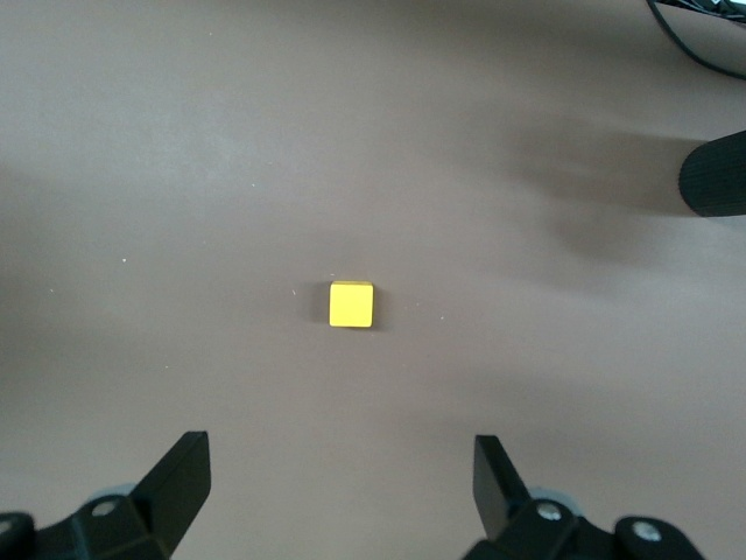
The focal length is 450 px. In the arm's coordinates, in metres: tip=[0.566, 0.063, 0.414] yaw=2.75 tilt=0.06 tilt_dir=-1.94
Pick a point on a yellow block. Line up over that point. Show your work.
Yellow block: pixel (351, 298)
Where the gripper would land: (364, 315)
Gap right in the image ≈ -0.015 m
Gap up in the image ≈ 0.020 m
Image right, in the arm's axes = (cos(yaw), sin(yaw)) = (cos(2.75), sin(2.75)) = (-0.924, 0.382)
Image up, in the arm's axes = (-sin(yaw), cos(yaw)) = (-0.382, -0.924)
Move = gap right × image right + gap up × image up = -0.015 × (-0.924, 0.382) + 0.020 × (-0.382, -0.924) = (0.006, -0.024) m
Goal = tip + move = (0.566, 0.063) + (0.006, -0.024) = (0.572, 0.039) m
Length of the move = √(0.006² + (-0.024)²) = 0.025 m
Lined up already (within 0.02 m)? 0.025 ≥ 0.02, so no
